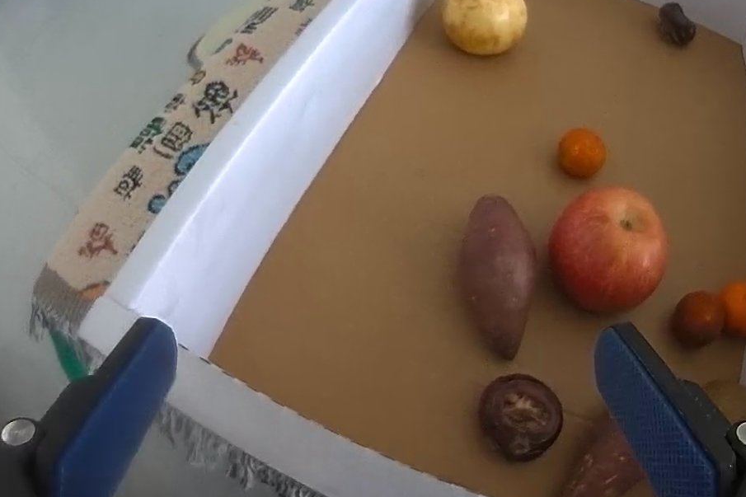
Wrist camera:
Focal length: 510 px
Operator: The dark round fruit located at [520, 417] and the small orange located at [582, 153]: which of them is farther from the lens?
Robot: I think the small orange.
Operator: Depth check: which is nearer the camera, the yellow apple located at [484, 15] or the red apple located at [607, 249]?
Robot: The red apple is nearer.
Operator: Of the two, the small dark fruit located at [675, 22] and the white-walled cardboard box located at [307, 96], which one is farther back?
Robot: Probably the small dark fruit.
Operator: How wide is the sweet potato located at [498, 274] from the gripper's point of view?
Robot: About 41 mm across.
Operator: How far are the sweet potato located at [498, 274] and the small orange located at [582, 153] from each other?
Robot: Just about 107 mm.
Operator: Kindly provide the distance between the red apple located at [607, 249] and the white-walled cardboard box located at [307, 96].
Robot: approx 166 mm
